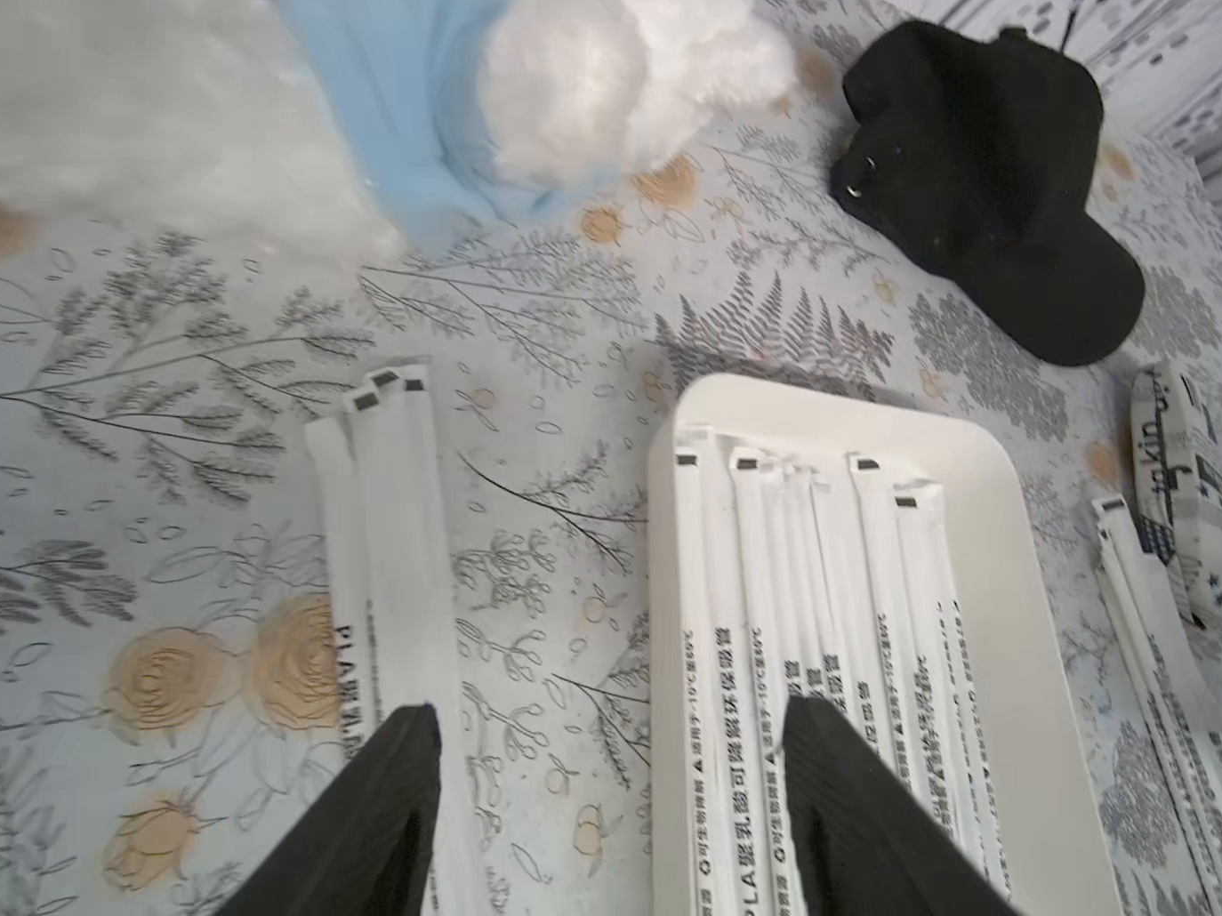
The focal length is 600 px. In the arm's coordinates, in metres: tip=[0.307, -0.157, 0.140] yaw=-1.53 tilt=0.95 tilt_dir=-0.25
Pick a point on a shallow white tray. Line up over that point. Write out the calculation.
Shallow white tray: at (802, 424)
Going straight down, the gripper lands at: (459, 700)
Offset right in the image ≈ 0.143 m
Offset up in the image ≈ 0.106 m
Image right, in the arm's axes = (cos(yaw), sin(yaw)) = (cos(-1.53), sin(-1.53)) = (0.041, -0.999)
Image up, in the arm's axes = (-sin(yaw), cos(yaw)) = (0.999, 0.041)
Move = offset right × image right + offset up × image up = 0.143 × (0.041, -0.999) + 0.106 × (0.999, 0.041) = (0.112, -0.139) m
New position = tip + move = (0.307, -0.157) + (0.112, -0.139) = (0.419, -0.296) m
Distance to move = √(0.112² + (-0.139)²) = 0.179 m
Lined up to begin with (within 0.02 m)? 0.179 ≥ 0.02, so no
